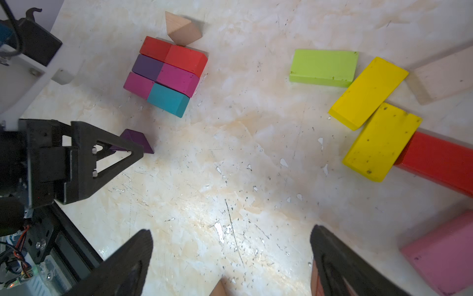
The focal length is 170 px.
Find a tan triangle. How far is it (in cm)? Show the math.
Pixel: (181, 31)
Opposite edges: (166, 26), (200, 37)
Size in the image = √((200 - 166)² + (37 - 26)²) = 36 px
Actual size ≈ 5.0 cm
Depth = focal length · actual size / size in the image = 170 · 5.0 / 36 = 23.6 cm
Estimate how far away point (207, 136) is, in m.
0.221
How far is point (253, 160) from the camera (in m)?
0.196
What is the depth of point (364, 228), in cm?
15.1
